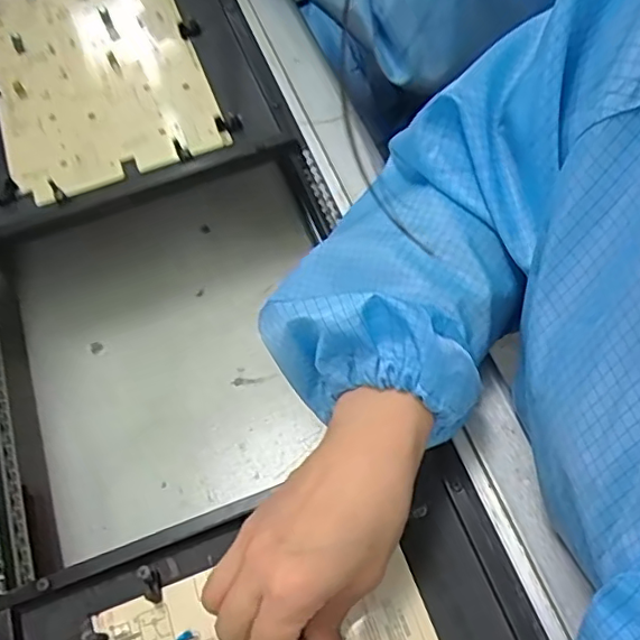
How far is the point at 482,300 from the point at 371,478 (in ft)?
0.382

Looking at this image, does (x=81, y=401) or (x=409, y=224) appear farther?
(x=81, y=401)

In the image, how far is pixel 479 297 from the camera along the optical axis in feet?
1.119

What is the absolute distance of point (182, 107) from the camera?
55.8 cm

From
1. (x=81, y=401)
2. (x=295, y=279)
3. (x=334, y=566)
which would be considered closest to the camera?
(x=334, y=566)

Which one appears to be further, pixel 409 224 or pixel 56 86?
pixel 56 86

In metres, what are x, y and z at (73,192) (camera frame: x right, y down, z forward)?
(-0.188, -0.096, 0.514)

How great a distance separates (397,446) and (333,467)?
0.109ft

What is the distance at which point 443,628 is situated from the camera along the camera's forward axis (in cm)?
32.5

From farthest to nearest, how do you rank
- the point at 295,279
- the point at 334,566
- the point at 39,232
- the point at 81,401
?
the point at 81,401, the point at 39,232, the point at 295,279, the point at 334,566

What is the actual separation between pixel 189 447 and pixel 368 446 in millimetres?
244

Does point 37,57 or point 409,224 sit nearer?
point 409,224

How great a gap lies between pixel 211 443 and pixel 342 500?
23.7 cm

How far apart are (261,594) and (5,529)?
0.187m

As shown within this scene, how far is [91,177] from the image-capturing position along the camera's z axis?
0.513 metres

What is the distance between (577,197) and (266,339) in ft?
0.566

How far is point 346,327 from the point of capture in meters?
0.305

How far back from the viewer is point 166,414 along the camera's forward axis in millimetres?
528

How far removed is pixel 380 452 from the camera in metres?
0.302

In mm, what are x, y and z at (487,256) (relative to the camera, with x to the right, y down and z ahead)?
(95, -36, 355)

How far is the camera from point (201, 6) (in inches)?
23.19

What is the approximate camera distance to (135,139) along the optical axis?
0.538 meters

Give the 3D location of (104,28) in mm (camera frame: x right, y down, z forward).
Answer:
(-187, -254, 599)
